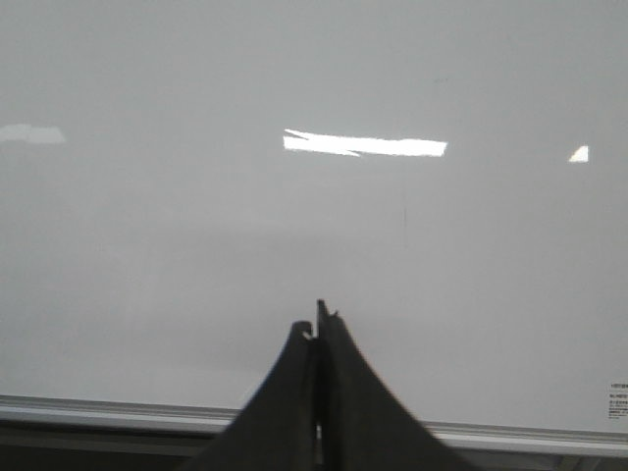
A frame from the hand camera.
### How far is the spot at pixel (444, 289) from me, looking through this camera? I need it in mm. Roughly is fine. Digits only.
357

### Tell me the distance from the viewpoint to the spot at pixel (323, 52). I need it in mm. Roughly is fine. Digits only.
343

### the depth at the spot at pixel (475, 80)? I need it in mm. Roughly is fine. Digits only.
341

### Estimate the camera's range to the spot at pixel (69, 286). I need it in mm. Roughly is fine. Digits only.
361

### Are the camera and the spot at pixel (76, 123) more than 200 mm apart? Return a boolean.
true

### What's the depth of the spot at pixel (505, 141) in this frame? I need it in mm. Roughly is fine. Digits only.
345

### What is the direct line distance between the spot at pixel (505, 141) and the spot at pixel (69, 286)? I need it in mm. Roughly is fine. Digits only.
334

### How far away from the viewer does the spot at pixel (182, 393) sit? I need it in mm. Roughly is fine. Digits only.
372

